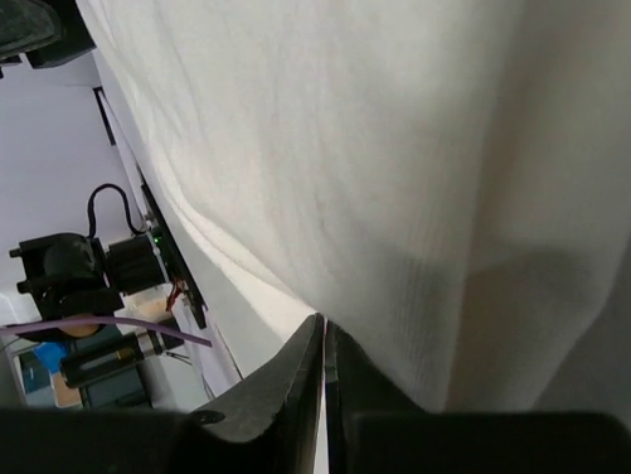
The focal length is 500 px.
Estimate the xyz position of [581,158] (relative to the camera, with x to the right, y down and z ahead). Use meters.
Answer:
(0.042, -0.012, 0.075)

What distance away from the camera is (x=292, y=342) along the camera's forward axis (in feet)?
0.39

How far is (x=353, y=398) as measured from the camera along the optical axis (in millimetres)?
82

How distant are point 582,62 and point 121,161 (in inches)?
34.26

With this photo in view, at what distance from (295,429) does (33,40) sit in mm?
259

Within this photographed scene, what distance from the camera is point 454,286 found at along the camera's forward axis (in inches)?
4.25

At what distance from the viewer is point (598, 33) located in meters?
0.07

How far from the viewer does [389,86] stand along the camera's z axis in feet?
0.38

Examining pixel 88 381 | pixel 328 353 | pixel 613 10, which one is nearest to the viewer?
pixel 613 10

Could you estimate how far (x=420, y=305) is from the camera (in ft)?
0.39

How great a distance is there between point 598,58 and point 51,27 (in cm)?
25.9

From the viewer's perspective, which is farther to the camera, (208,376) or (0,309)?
(208,376)

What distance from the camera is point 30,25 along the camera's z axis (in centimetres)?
25.1

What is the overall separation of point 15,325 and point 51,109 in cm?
36.5

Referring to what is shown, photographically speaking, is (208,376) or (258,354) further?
(208,376)

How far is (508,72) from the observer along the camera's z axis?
0.09 m

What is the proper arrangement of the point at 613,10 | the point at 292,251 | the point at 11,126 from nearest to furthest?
the point at 613,10 < the point at 292,251 < the point at 11,126

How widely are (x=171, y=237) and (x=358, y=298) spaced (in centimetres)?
45.3

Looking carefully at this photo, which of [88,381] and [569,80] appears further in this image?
[88,381]

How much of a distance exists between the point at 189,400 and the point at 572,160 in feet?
9.27

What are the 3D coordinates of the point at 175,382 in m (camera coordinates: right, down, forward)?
(-0.760, 0.795, 2.692)

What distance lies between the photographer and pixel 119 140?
2.478 ft

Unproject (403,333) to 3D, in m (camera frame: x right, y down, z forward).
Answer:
(0.023, 0.025, 0.125)
